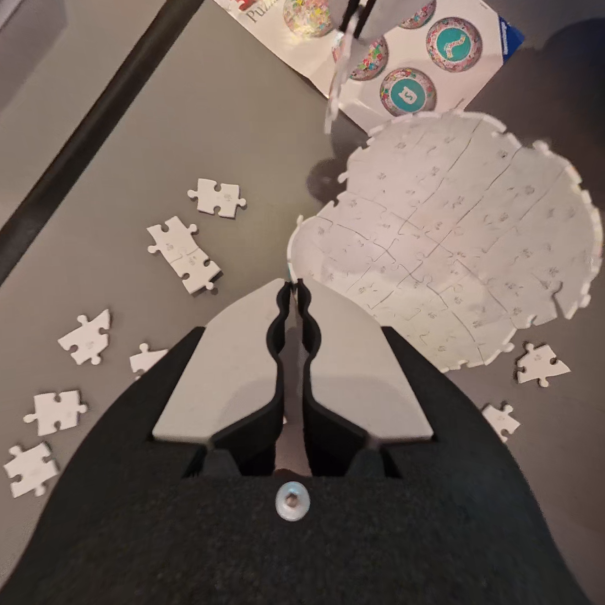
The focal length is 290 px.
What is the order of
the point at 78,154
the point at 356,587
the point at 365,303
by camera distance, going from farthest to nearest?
the point at 78,154, the point at 365,303, the point at 356,587

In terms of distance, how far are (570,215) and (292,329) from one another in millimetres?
161

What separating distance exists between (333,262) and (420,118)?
8.1 cm

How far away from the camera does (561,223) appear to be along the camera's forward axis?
122mm

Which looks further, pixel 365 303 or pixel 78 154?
pixel 78 154

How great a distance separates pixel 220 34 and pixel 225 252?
0.17m

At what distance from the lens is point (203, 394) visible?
7.2 centimetres

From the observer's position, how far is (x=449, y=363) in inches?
6.10

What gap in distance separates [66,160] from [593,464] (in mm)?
459

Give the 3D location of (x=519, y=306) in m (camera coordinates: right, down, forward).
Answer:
(0.106, 0.002, 0.142)

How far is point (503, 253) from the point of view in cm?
14.8

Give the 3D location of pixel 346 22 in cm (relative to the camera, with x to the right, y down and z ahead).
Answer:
(1.2, -8.0, 8.1)

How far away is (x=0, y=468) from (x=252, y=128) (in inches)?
11.95

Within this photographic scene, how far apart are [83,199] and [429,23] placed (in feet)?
0.99

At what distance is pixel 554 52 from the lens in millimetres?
236

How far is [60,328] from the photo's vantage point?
20.2 cm

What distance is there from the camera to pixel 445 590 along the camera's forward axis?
0.132 ft

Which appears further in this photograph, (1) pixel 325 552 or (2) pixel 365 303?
(2) pixel 365 303

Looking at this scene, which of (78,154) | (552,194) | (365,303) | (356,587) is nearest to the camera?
(356,587)

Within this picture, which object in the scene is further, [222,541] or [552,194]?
[552,194]

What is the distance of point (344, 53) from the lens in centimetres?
8.3

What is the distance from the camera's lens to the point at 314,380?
76mm

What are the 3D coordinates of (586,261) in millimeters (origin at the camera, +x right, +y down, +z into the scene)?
(109, -16, 113)
